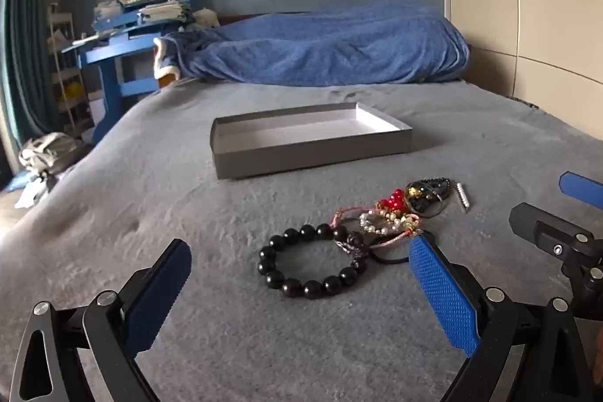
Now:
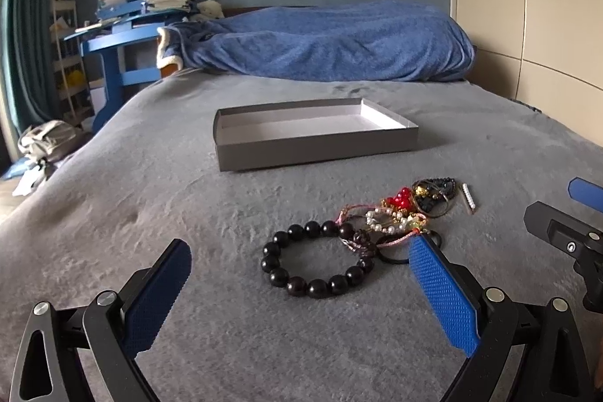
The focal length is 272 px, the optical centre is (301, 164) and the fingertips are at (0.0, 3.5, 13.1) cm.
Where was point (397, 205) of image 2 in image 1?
[391, 206]
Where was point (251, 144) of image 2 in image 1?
[248, 152]
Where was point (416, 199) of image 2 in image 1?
[410, 200]
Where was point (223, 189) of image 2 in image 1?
[220, 197]
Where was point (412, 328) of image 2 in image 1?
[405, 326]
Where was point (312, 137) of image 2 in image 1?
[308, 143]
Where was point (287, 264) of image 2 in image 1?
[283, 267]
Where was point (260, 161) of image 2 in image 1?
[256, 168]
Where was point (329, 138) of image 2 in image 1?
[324, 142]
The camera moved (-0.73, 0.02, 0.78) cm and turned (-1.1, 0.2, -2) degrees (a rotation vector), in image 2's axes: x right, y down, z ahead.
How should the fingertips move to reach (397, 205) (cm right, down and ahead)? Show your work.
In image 1: (391, 206)
Lens distortion: small
With the camera's turn undone = (391, 206) rotated by (1.1, -0.2, 2) degrees = (388, 204)
Disparity in x = 388 − 397 = -9 px, too small to triangulate
Depth by eye ≈ 25.6 cm
Right of the camera ≈ 9.6 cm
Down from the camera ≈ 4.1 cm
From the fingertips = (right, down, depth) − fingertips = (9.6, 4.1, 25.6) − (0.0, 3.5, 13.1) = (9.6, 0.6, 12.5) cm
Between the fingers? no
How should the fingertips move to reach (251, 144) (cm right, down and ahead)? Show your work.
In image 1: (248, 152)
Lens distortion: small
With the camera's turn undone = (248, 152) rotated by (1.1, -0.2, 2) degrees = (247, 145)
Disparity in x = 247 − 251 = -4 px, too small to triangulate
Depth by eye ≈ 32.0 cm
Right of the camera = (x − centre x) × depth / focal length = (251 − 301) × 32.0 / 272 = -5.9 cm
Down from the camera = (y − centre y) × depth / focal length = (144 − 164) × 32.0 / 272 = -2.4 cm
From the fingertips = (right, down, depth) − fingertips = (-5.9, -2.4, 32.0) − (0.0, 3.5, 13.1) = (-5.9, -5.9, 18.9) cm
Between the fingers? no
